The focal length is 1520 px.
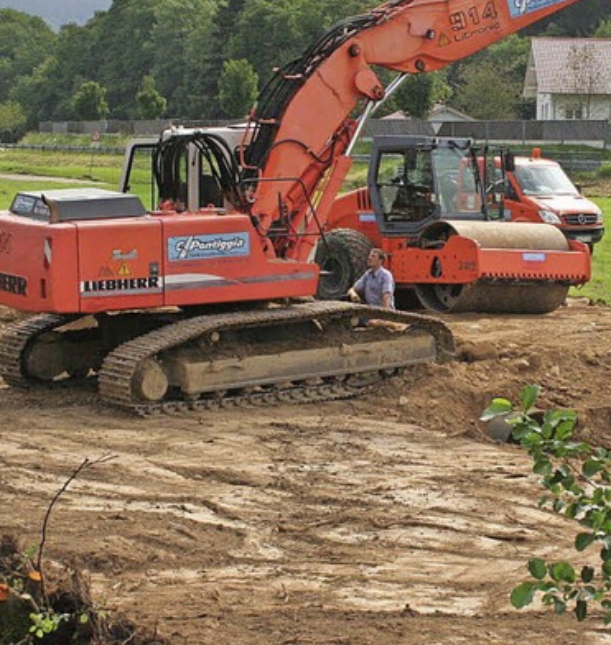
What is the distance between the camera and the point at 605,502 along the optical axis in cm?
409

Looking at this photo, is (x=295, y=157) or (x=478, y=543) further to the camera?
(x=295, y=157)

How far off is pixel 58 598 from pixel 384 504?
11.3 ft

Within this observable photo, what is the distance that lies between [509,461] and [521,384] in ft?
7.92

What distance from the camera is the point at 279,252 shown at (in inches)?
587

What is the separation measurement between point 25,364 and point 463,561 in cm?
657

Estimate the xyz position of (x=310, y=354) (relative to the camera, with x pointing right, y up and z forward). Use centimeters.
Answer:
(5, -30, 1426)

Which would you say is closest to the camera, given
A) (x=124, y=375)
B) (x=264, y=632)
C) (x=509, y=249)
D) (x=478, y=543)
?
(x=264, y=632)

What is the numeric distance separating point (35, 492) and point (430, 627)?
375cm

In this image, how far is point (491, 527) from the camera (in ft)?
32.7

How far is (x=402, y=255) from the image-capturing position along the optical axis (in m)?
19.7

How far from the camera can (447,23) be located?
1663 cm

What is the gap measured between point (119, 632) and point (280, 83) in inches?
347

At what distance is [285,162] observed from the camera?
49.6 ft

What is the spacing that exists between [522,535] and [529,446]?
5.84 metres

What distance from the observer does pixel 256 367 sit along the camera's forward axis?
13942mm

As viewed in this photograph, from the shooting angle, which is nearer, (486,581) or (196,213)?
(486,581)

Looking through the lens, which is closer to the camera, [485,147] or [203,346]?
[203,346]

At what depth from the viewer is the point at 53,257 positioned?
13.1m

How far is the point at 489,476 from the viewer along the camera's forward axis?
11346mm

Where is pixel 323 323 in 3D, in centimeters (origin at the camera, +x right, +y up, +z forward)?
(17, -1, 1470)

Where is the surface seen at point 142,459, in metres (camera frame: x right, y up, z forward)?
(-1.26, -1.06, 11.77)

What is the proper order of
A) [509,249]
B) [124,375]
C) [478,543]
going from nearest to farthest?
[478,543] → [124,375] → [509,249]
